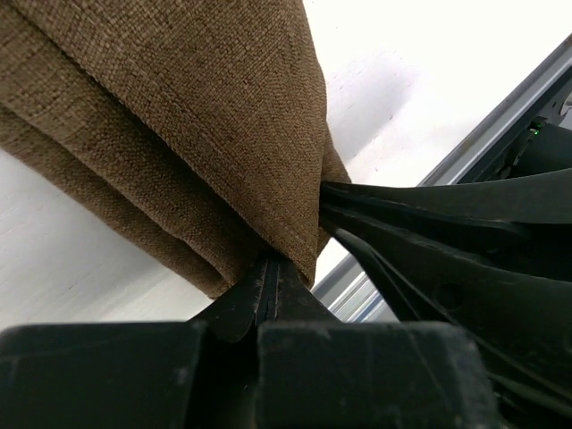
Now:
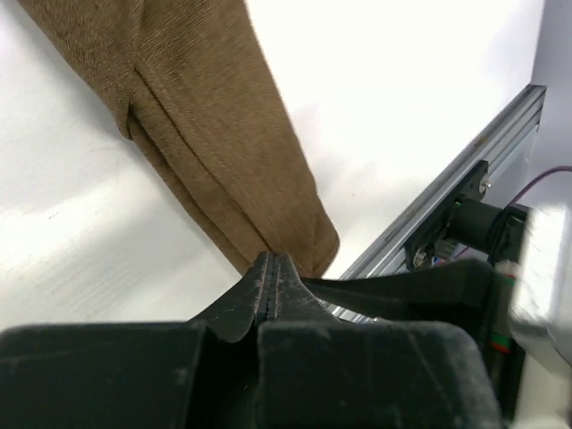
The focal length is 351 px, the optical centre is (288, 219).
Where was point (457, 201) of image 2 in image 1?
[532, 128]
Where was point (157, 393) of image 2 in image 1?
on the gripper
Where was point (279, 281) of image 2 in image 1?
on the gripper
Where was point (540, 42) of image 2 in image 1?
out of view
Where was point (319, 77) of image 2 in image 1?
out of view
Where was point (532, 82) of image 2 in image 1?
out of view
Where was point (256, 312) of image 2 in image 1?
on the gripper
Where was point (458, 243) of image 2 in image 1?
[526, 186]
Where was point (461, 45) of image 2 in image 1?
out of view
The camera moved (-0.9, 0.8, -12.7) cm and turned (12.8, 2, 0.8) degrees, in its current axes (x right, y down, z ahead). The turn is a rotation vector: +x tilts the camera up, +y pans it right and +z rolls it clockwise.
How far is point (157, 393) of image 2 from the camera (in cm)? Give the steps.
In image 1: it moves with the camera, so can't triangulate
Depth ≈ 3.0 cm
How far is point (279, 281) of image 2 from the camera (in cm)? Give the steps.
In image 1: it moves with the camera, so can't triangulate
Depth ≈ 10.6 cm
